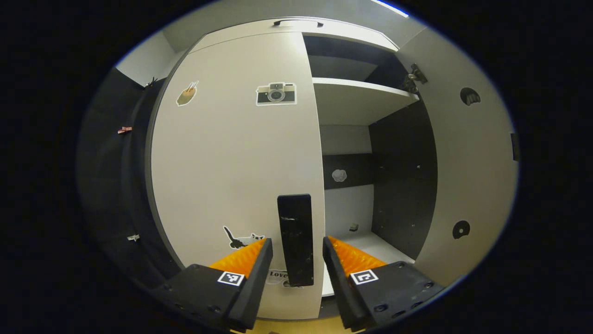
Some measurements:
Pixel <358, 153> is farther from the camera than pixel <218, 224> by 12.2 in.
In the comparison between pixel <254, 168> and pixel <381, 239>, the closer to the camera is pixel <254, 168>.
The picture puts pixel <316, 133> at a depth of 6.6 in.
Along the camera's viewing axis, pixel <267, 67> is 6.5 in out.
